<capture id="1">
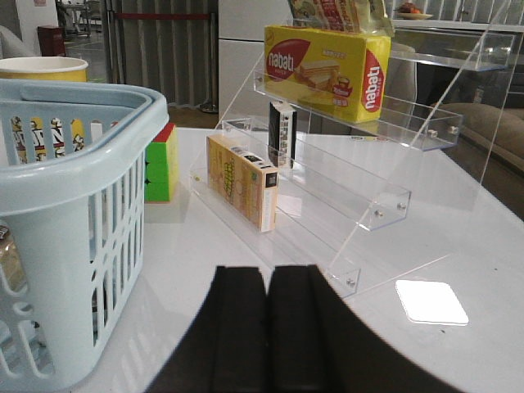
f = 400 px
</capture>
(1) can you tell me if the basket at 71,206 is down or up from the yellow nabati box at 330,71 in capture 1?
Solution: down
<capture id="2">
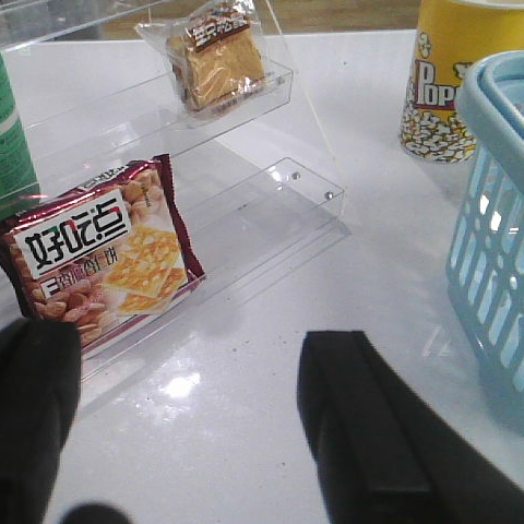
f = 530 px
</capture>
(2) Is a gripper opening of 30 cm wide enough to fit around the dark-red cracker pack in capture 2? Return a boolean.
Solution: True
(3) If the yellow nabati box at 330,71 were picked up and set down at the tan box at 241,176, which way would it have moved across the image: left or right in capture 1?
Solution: left
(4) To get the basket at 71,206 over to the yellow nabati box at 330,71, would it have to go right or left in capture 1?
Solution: right
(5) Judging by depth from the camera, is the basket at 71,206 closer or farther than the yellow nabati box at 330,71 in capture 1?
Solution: closer
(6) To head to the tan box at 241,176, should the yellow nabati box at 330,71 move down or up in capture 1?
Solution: down
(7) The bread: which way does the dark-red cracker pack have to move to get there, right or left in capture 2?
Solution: right
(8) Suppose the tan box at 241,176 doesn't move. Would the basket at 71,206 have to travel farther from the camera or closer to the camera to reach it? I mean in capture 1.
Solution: farther
